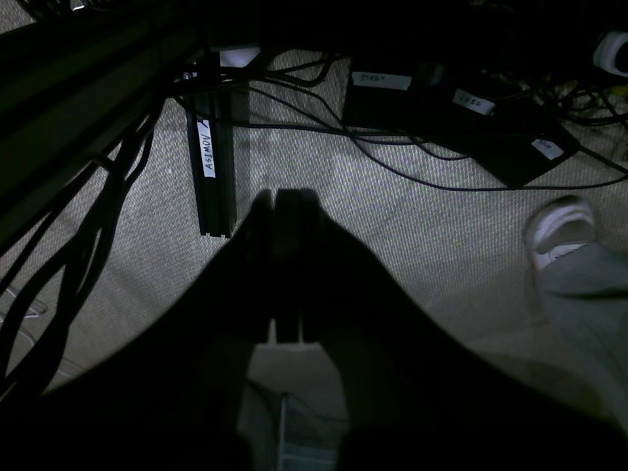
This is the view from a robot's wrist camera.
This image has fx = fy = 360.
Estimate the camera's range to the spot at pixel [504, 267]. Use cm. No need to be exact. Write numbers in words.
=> Seventy-eight centimetres.
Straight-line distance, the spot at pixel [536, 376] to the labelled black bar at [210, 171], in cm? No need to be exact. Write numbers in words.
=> One hundred four centimetres.
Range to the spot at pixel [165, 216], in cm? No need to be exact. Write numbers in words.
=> Seventy-six centimetres.
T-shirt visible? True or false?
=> False.
